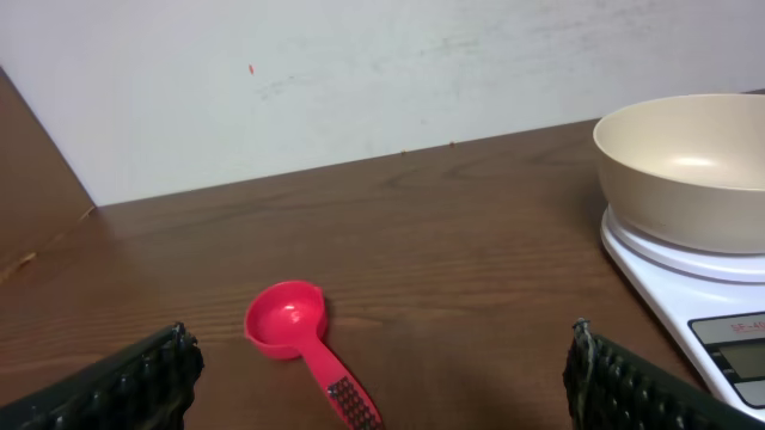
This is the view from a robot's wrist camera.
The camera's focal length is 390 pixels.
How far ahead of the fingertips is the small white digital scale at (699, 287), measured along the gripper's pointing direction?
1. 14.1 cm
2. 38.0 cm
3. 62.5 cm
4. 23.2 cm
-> 1
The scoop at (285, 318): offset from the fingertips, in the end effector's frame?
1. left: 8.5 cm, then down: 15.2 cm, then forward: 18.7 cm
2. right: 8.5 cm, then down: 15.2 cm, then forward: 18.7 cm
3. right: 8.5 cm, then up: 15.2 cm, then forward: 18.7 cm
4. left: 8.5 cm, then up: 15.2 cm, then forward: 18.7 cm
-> 1
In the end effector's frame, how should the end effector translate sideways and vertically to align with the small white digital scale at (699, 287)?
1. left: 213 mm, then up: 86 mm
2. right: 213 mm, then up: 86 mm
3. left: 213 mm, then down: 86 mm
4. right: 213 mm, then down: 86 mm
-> 4
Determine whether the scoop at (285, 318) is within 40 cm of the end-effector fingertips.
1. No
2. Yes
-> 2
